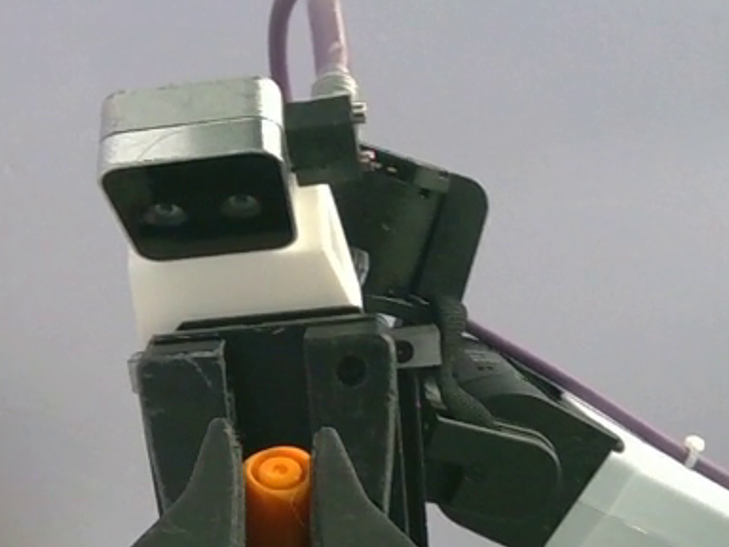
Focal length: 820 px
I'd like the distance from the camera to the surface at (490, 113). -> 0.678m
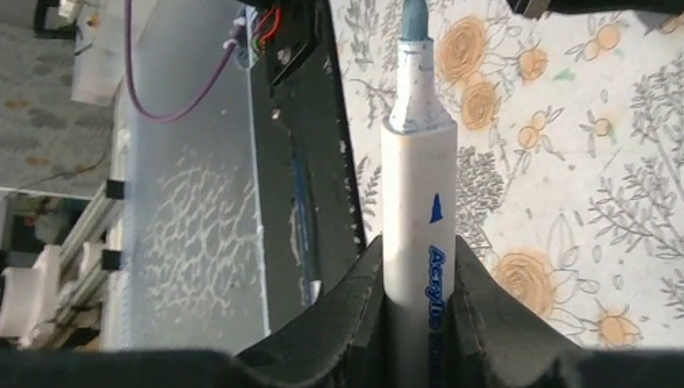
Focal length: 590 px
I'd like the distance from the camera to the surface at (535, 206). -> 0.277m
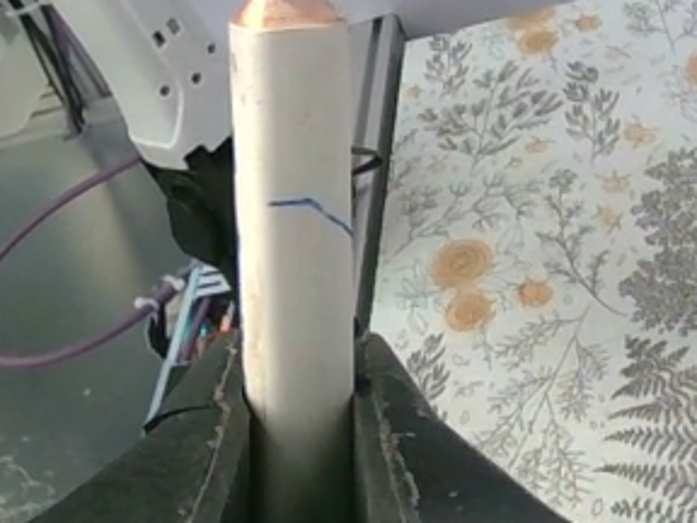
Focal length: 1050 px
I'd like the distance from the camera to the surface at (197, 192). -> 0.566m
